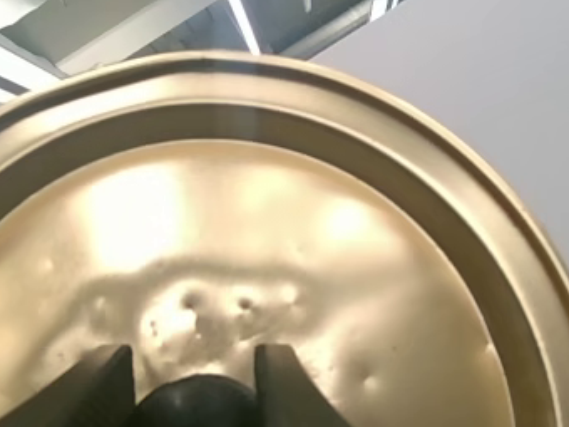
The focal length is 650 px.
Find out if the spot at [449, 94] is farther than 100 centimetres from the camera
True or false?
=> false
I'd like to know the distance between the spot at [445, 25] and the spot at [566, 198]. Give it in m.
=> I'd say 0.190 metres.
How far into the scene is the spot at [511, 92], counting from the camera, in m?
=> Approximately 0.517 metres.
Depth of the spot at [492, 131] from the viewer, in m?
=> The spot at [492, 131] sits about 0.507 metres away.
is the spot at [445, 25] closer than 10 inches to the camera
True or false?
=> false
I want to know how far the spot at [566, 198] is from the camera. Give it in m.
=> Its depth is about 0.464 metres.
